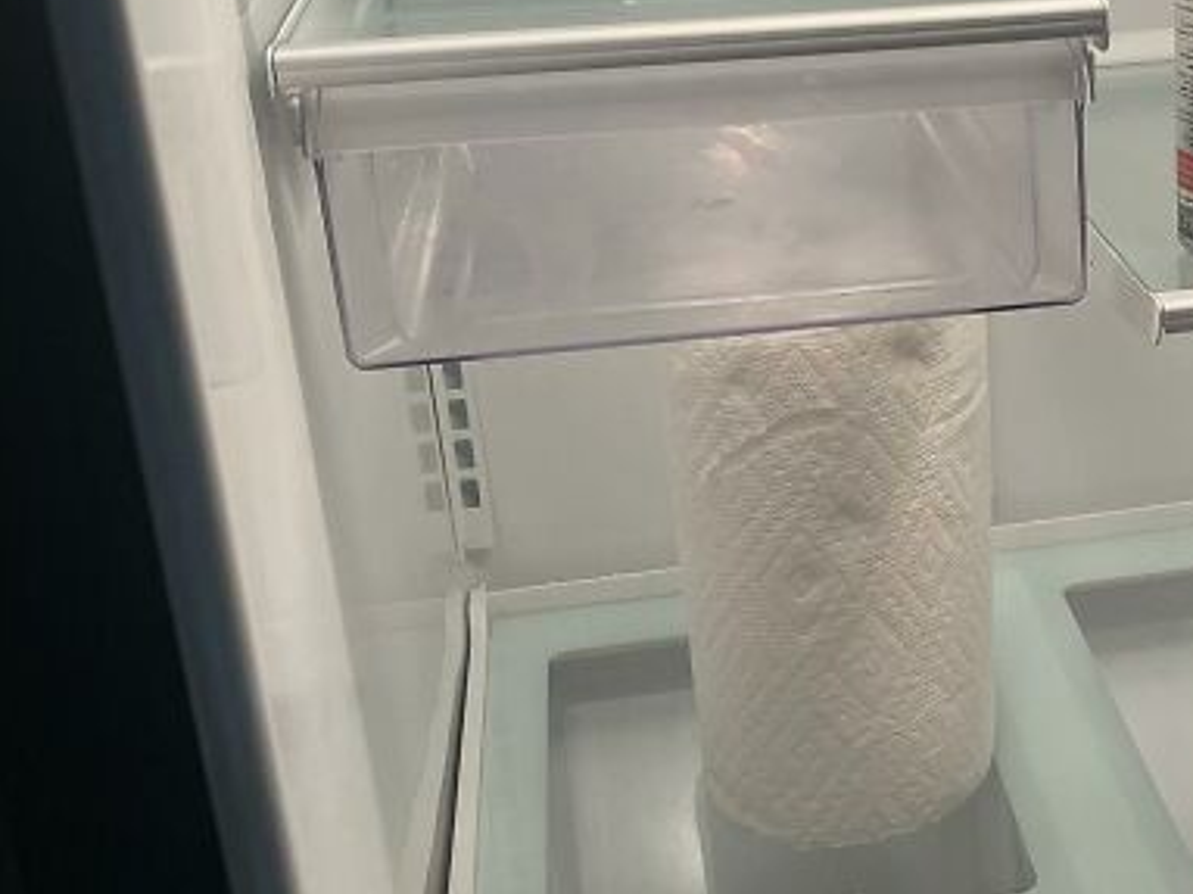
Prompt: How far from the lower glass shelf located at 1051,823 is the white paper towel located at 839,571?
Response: 16.7 cm or so.

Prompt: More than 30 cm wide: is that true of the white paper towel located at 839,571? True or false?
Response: False

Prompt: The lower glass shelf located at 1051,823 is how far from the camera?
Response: Looks like 155.3 cm.

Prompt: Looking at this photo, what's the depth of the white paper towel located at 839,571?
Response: Roughly 149.6 cm from the viewpoint.

